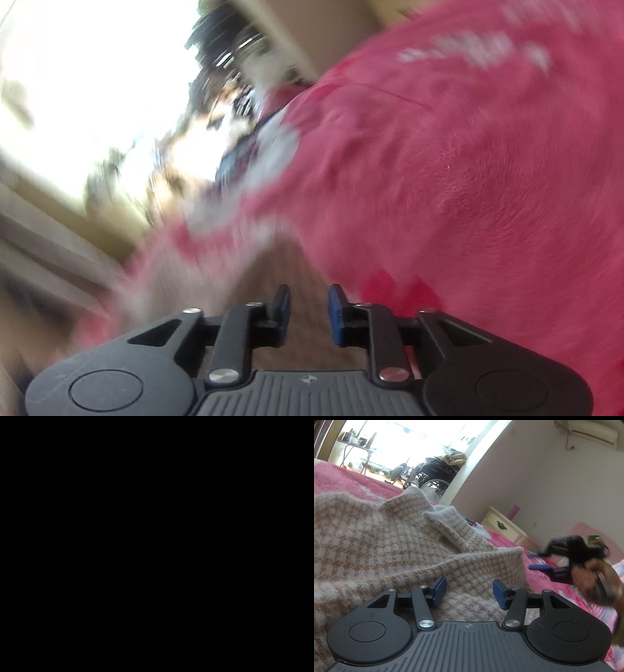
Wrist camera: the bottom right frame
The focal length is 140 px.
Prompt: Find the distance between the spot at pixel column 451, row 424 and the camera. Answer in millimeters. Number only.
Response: 2061

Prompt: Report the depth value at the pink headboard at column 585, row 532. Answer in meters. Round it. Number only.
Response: 1.02

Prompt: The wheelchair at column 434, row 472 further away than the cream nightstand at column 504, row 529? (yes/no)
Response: Yes.

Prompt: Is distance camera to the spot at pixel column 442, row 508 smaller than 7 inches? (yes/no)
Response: No.

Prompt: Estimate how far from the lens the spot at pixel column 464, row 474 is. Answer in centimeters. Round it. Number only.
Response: 140

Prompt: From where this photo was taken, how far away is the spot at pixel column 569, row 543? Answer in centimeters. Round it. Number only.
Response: 24

